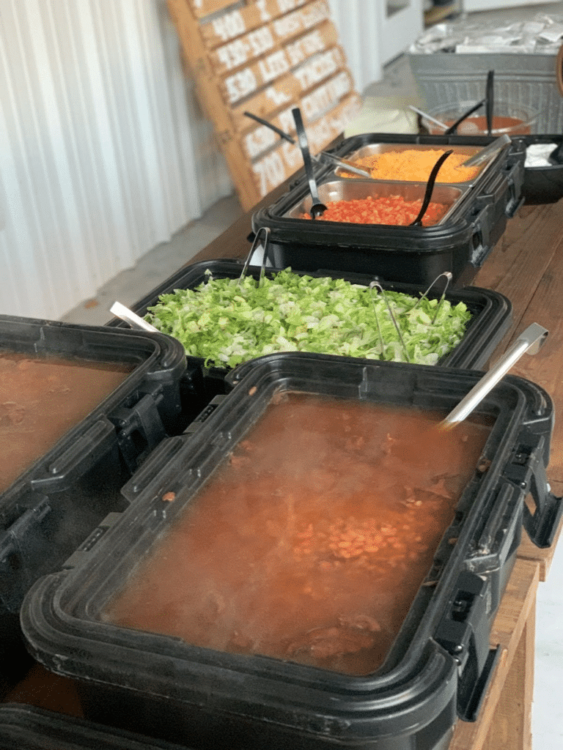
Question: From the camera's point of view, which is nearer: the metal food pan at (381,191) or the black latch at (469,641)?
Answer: Looks like the black latch.

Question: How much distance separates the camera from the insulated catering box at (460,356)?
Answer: Roughly 183.8cm.

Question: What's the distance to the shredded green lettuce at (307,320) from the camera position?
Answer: 198.9cm or so.

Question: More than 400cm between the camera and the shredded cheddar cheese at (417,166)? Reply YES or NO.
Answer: NO.

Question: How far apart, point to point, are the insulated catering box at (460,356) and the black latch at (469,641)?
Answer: Around 56.0cm, point to point.

